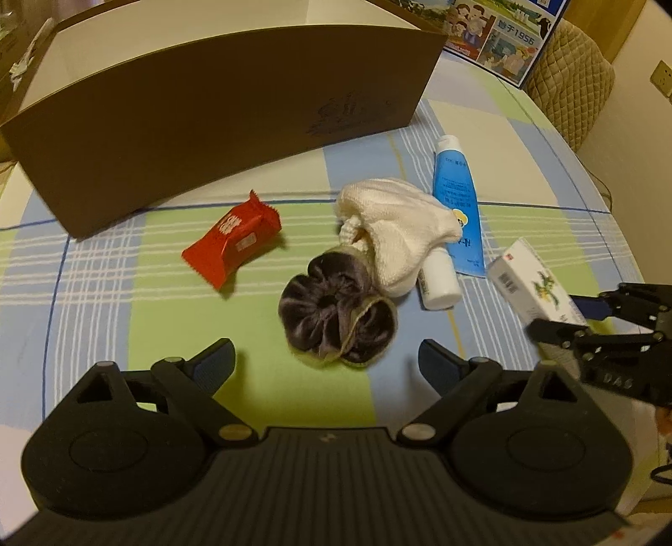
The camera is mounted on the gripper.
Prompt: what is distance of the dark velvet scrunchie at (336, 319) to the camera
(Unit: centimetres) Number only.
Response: 16.5

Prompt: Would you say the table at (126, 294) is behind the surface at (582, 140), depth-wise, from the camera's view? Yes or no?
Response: no

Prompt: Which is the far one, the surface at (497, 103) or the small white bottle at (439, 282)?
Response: surface at (497, 103)

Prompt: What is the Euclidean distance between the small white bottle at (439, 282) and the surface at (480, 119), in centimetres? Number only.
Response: 30.2

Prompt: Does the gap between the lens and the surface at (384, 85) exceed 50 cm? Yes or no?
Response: no

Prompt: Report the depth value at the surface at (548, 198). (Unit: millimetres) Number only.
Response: 311

